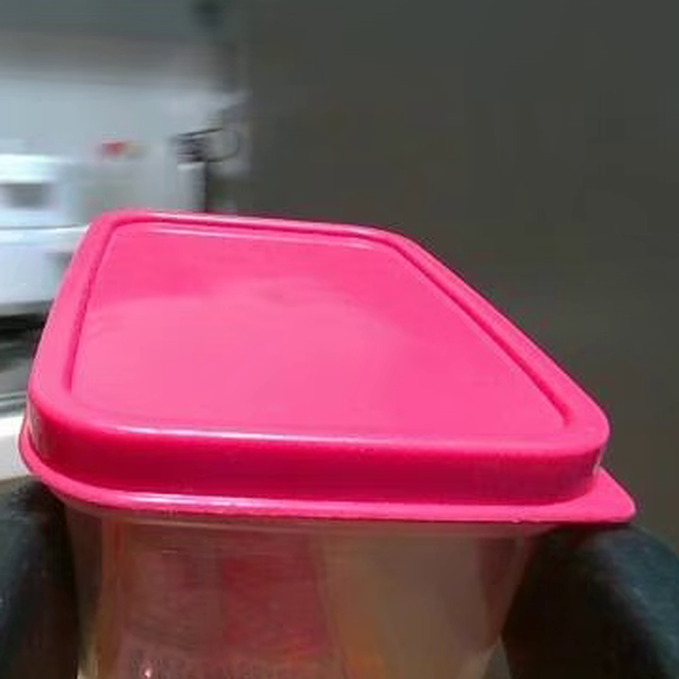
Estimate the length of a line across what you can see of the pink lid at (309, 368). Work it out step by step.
Real size ≈ 6.3 cm
Edge pixels: (37, 359), (567, 377)
Size in the image = √((567 − 37)² + (377 − 359)²) = 530 px
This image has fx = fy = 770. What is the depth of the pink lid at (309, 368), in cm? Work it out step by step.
Depth = focal length × real size / size in the image = 770 × 6.3 / 530 = 9.2 cm
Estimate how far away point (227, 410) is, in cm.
7.7
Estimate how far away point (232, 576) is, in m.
0.08
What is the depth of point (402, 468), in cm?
7.3
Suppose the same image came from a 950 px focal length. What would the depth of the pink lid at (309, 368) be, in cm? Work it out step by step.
Depth = focal length × real size / size in the image = 950 × 6.3 / 530 = 11.3 cm
